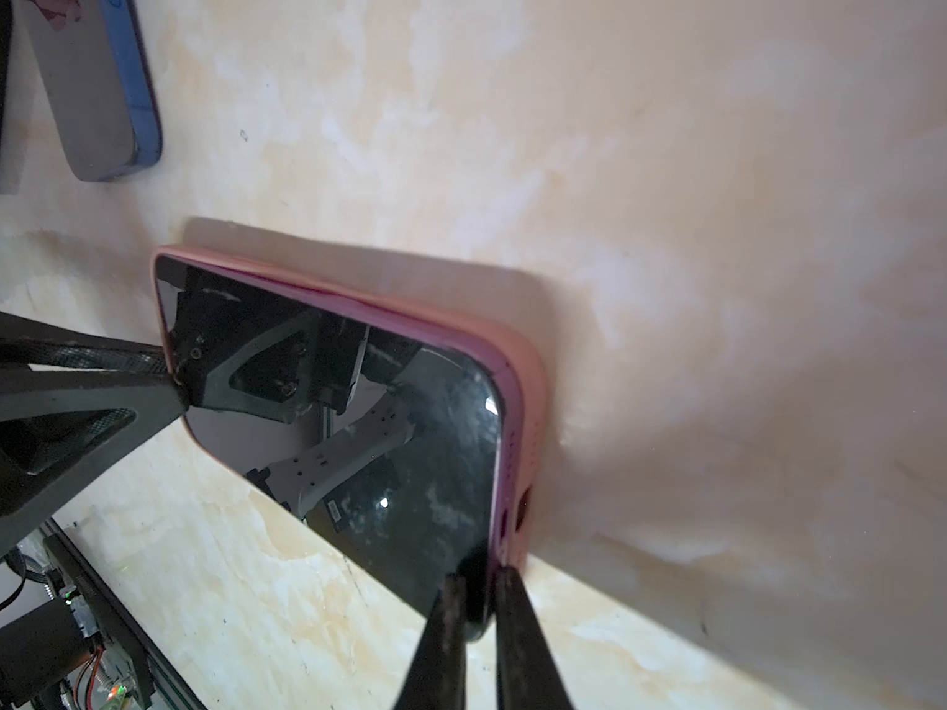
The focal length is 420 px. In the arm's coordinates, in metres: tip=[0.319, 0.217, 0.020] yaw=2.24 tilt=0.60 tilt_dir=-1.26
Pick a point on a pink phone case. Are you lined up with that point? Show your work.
Pink phone case: at (448, 329)
Where the gripper would land, going straight down: (474, 591)
Gap right in the picture ~ -0.009 m
Gap up in the picture ~ 0.054 m
Picture right, in the arm's axes = (cos(yaw), sin(yaw)) = (cos(2.24), sin(2.24)) = (-0.620, 0.784)
Picture up, in the arm's axes = (-sin(yaw), cos(yaw)) = (-0.784, -0.620)
Move = gap right * picture right + gap up * picture up = -0.009 * (-0.620, 0.784) + 0.054 * (-0.784, -0.620) = (-0.037, -0.041) m
Target = tip + move = (0.319, 0.217) + (-0.037, -0.041) = (0.282, 0.176) m
Length of the move = sqrt((-0.037)**2 + (-0.041)**2) = 0.055 m
Lined up (within 0.02 m)? 0.055 >= 0.02, so no
